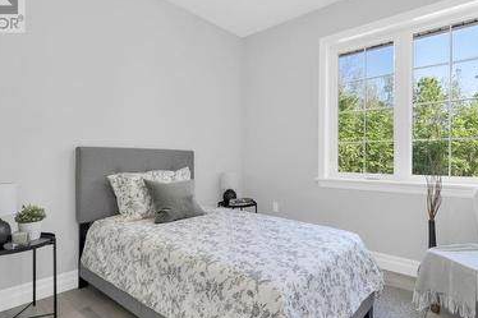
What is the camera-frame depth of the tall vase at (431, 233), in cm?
244.5
